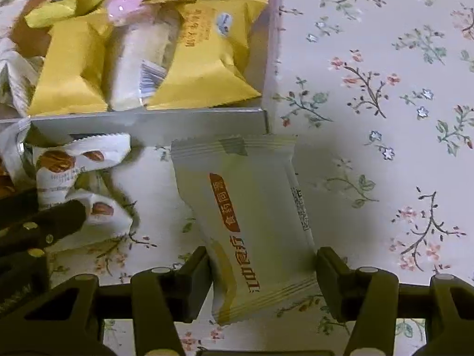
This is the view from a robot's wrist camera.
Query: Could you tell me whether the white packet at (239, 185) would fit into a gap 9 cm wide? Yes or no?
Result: yes
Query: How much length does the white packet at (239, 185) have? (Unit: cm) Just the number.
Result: 7.2
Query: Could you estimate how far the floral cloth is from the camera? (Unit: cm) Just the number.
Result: 22.7
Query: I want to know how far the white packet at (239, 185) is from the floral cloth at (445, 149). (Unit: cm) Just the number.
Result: 16.5
